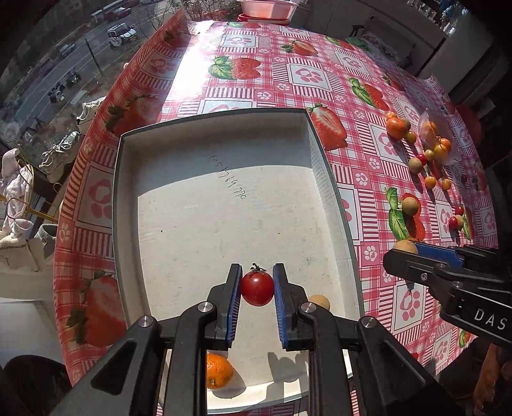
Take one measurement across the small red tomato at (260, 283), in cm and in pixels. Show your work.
Physical size ≈ 2.0 cm
Endpoints: (247, 302), (268, 273)
Apparent size = √((268 − 247)² + (302 − 273)²) = 36 px
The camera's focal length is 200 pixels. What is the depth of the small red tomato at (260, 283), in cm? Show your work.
Depth = focal length × physical size ÷ apparent size = 200 × 2.0 ÷ 36 = 11.1 cm
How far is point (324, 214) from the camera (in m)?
0.203
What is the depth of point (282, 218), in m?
0.195
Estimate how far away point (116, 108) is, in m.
0.175
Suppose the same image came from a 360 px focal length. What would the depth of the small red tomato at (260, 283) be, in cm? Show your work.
Depth = focal length × physical size ÷ apparent size = 360 × 2.0 ÷ 36 = 20.0 cm
